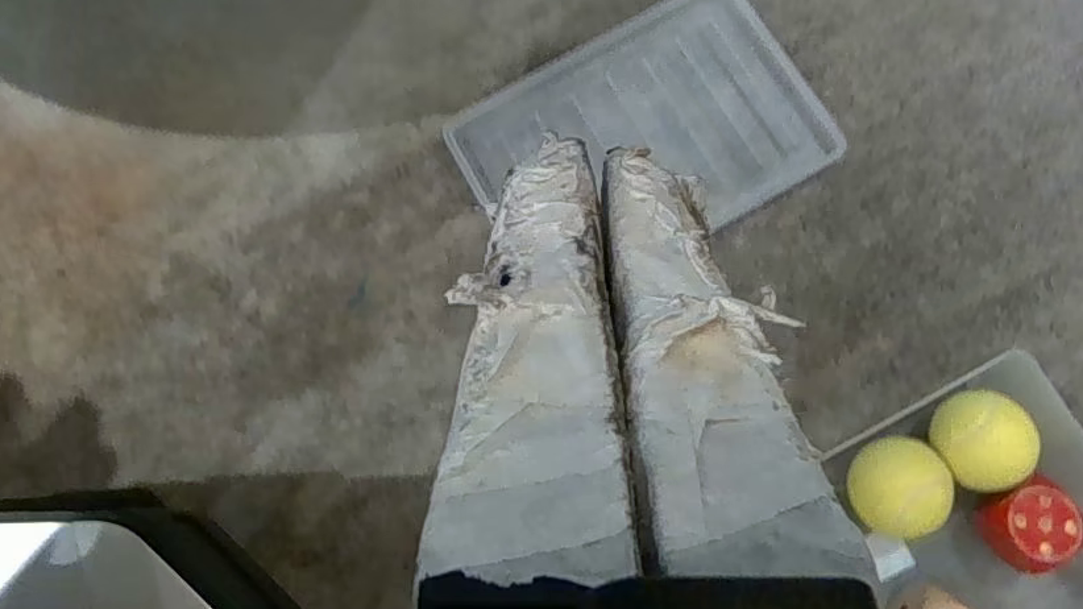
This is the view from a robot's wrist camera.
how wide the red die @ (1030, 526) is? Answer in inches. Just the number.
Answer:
2.4
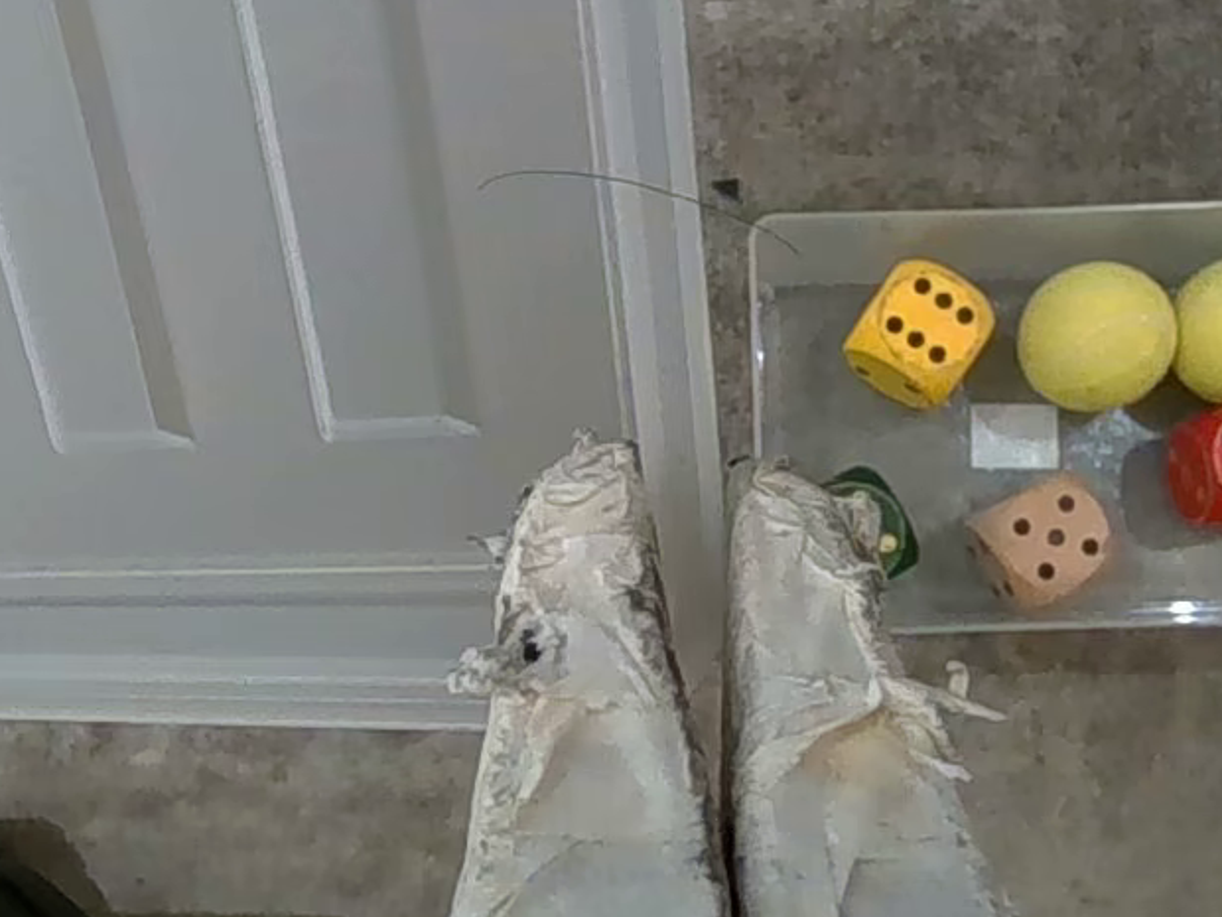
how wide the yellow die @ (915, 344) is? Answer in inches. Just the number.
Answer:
2.0
